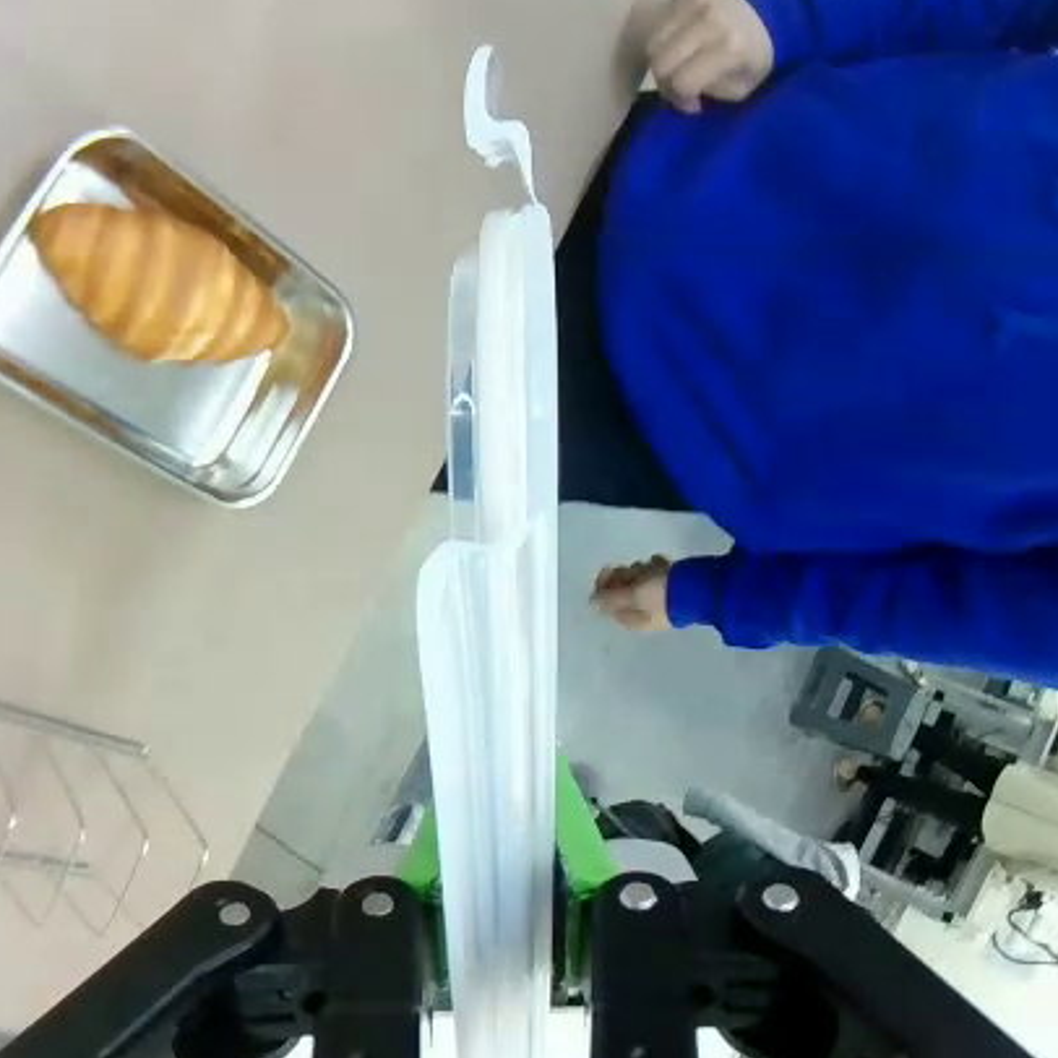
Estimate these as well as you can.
> What does the croissant at pixel (149, 277) measure across in centimetres?
7.1 centimeters
> Which is nearest the camera out of the container at pixel (220, 431) and the croissant at pixel (149, 277)?
the croissant
